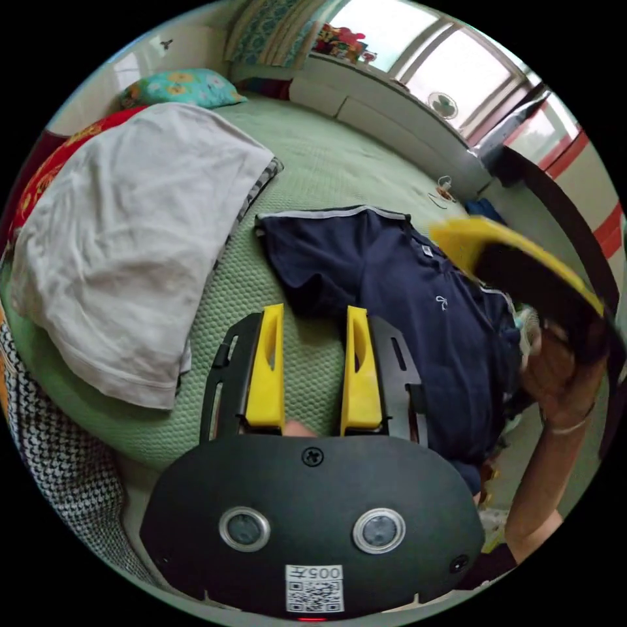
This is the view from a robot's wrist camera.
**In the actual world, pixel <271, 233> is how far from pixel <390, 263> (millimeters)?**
Roughly 208 mm

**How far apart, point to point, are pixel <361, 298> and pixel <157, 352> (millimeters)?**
Roughly 242 mm

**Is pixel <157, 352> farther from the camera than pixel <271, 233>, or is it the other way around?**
Pixel <271, 233>

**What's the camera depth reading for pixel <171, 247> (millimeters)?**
Roughly 134 mm

